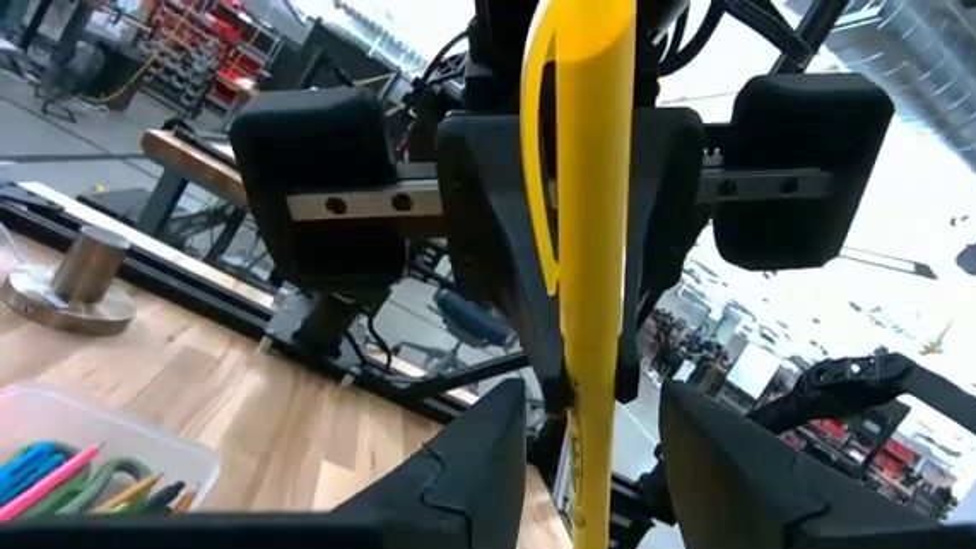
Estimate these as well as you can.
Q: how to center the jaws on the pink pencil at pixel x=47, y=484? left or right, up or down, how much
A: Approximately 11.8 inches to the left and 5.7 inches down.
Q: How far is the fingertip position from the yellow marker at pixel x=583, y=31?
A: Around 2.6 inches to the yellow marker at pixel x=583, y=31.
Q: In the tool frame, what's the up-or-down component of the offset to the orange pencil at pixel x=139, y=489 from the tool axis?
A: Just 6.6 inches down.
Q: What is the projected distance from the fingertips to the pink pencil at pixel x=47, y=484 along the approach direction?
A: 6.4 inches or so.
Q: Along the approach vector, what's the offset from the TCP to the orange pencil at pixel x=139, y=489?
A: Roughly 7.4 inches ahead of the tips.
